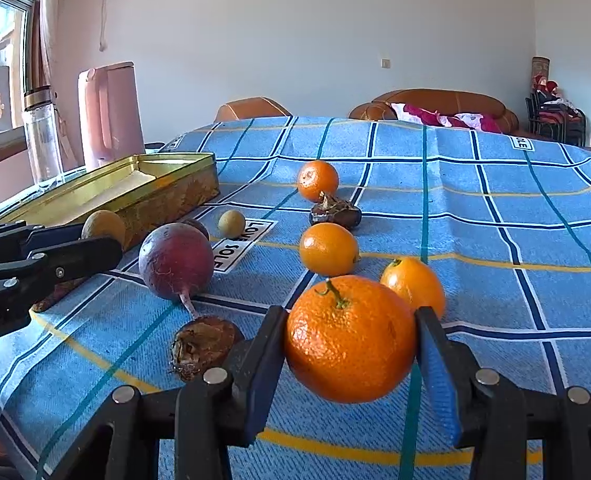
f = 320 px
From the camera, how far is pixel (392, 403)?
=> 12.4 centimeters.
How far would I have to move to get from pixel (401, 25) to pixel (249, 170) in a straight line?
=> 298.2 centimeters.
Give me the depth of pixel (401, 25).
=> 247.7 centimeters.
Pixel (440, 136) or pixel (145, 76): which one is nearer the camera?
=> Pixel (440, 136).
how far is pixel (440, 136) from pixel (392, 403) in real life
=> 40.8 centimeters.
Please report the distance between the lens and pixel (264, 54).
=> 234.1 centimeters.
